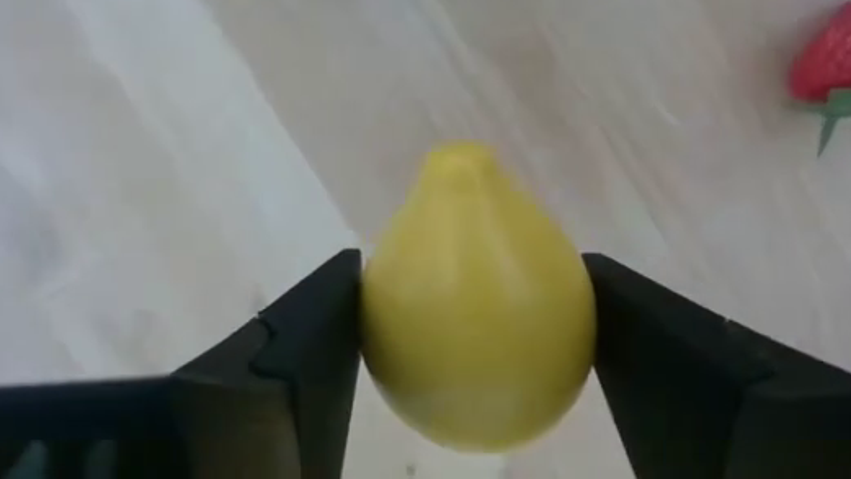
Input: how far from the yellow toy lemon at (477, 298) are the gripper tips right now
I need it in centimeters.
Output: About 2.8 cm straight-line.
